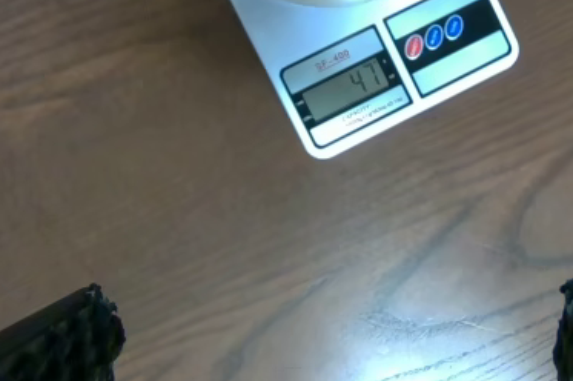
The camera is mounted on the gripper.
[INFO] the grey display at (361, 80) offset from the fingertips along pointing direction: 23 cm
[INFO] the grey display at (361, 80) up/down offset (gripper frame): 3 cm down
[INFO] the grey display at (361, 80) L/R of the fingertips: Right
